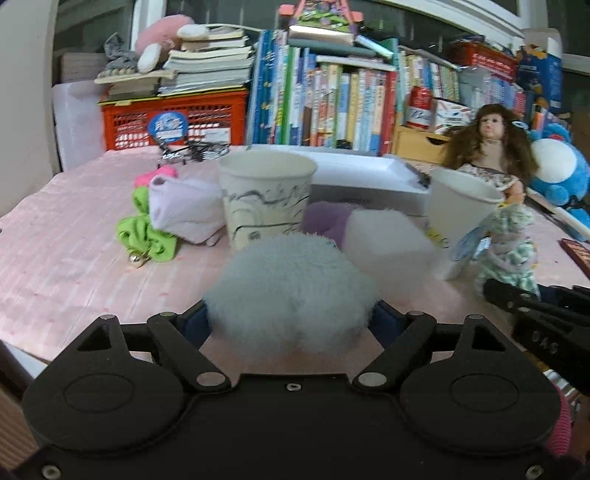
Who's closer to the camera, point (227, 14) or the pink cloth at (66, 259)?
That would be the pink cloth at (66, 259).
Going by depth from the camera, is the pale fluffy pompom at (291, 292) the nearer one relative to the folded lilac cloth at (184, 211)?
yep
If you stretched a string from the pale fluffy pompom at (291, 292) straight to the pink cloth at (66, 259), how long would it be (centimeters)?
~24.9 cm
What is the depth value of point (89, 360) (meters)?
Roughly 0.055 m.
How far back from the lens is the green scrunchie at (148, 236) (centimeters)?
It's about 21.8 cm away.
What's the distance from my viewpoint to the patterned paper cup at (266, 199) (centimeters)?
18.5 cm, roughly.
